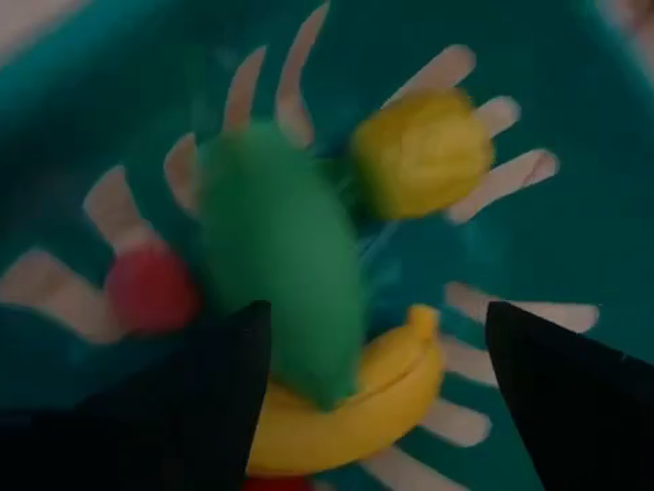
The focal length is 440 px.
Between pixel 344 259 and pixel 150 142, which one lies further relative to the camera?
pixel 150 142

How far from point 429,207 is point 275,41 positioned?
9.5 cm

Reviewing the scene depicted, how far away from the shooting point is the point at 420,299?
7.70 inches

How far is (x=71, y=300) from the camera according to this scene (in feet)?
0.481

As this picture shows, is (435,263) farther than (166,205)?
Yes

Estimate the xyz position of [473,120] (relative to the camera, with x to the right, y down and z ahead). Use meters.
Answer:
(0.053, -0.045, 0.157)

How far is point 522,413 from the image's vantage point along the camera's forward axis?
0.088 m

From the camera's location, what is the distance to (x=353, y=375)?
12.8 centimetres

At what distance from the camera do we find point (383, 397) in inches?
5.19

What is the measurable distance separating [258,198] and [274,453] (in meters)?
0.074

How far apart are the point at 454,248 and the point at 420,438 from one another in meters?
0.085

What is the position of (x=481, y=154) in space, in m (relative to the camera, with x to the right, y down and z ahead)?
(0.056, -0.033, 0.157)

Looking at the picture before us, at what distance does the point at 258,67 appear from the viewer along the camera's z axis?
0.181 m

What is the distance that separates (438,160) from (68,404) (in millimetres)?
145

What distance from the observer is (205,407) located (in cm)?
6.6

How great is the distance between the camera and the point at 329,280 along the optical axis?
0.414 feet

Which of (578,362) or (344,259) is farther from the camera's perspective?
(344,259)

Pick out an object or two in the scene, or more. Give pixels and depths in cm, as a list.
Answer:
- green pod [279,259]: 12.6 cm
- yellow lumpy chunk [421,152]: 15.2 cm
- yellow toy banana [371,394]: 13.1 cm
